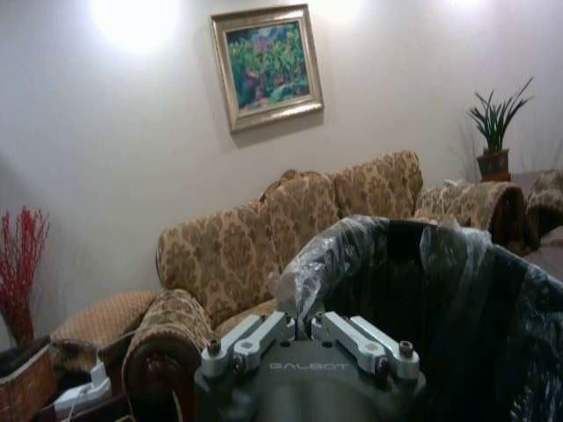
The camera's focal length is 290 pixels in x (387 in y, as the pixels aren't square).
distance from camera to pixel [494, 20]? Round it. 298cm
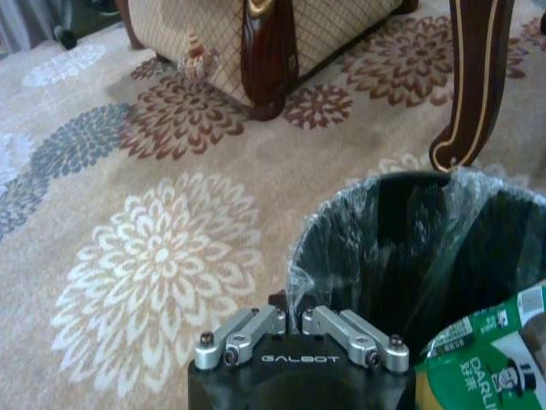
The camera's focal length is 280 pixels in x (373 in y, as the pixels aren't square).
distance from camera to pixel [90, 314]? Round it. 60cm
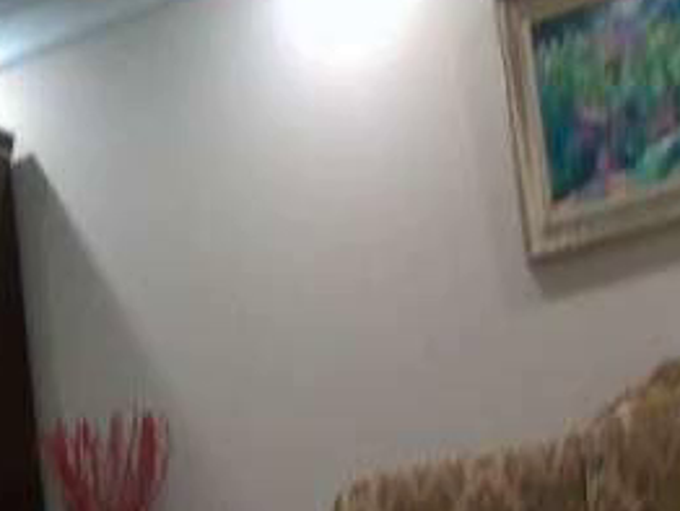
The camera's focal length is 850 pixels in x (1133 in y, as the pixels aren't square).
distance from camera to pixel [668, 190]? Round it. 244cm
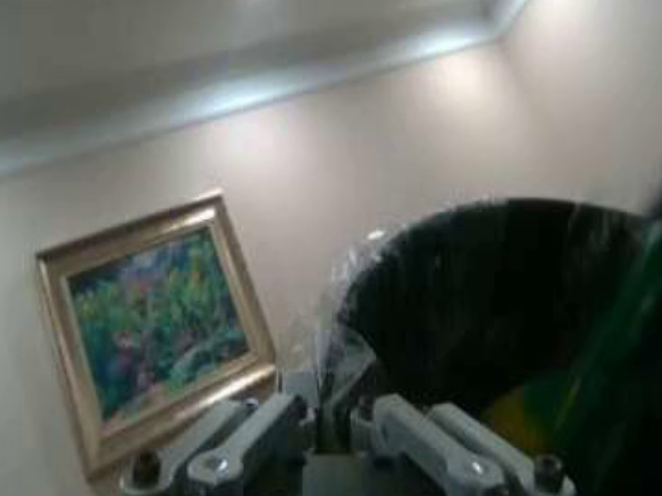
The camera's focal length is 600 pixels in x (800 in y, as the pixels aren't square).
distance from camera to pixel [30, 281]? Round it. 220cm
